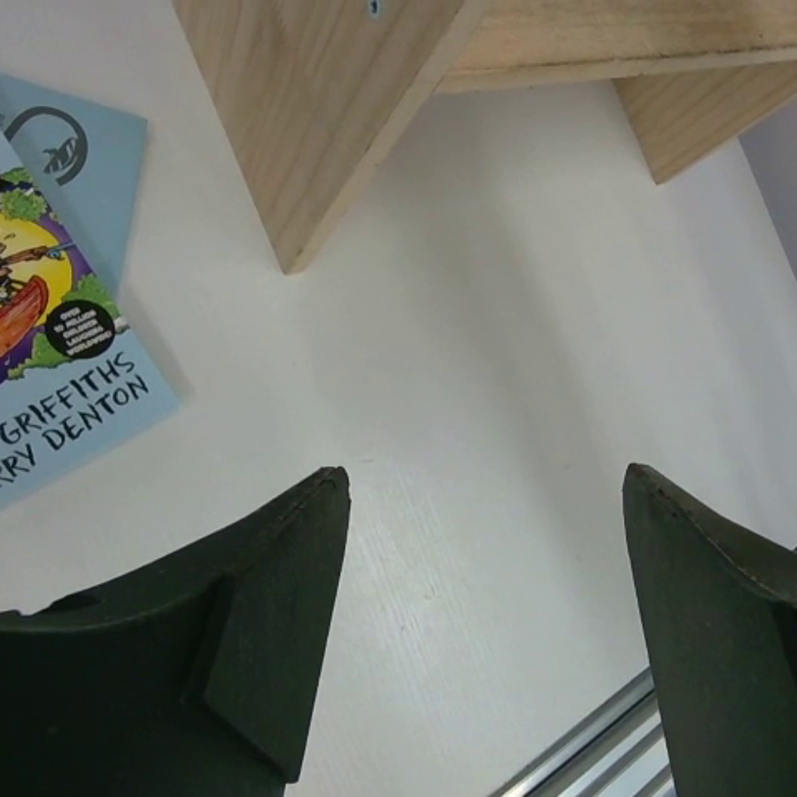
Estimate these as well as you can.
<question>Q: lateral offset of the light blue book located at (48, 381) from the end effector's fingertips. (Unit: centimeters) Return JSON. Count right as positive.</question>
<answer>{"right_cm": -22.4}</answer>
<question>how far ahead along the gripper direction is the light blue book located at (48, 381)
(Unit: centimeters) Return JSON.</question>
<answer>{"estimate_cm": 13.6}</answer>
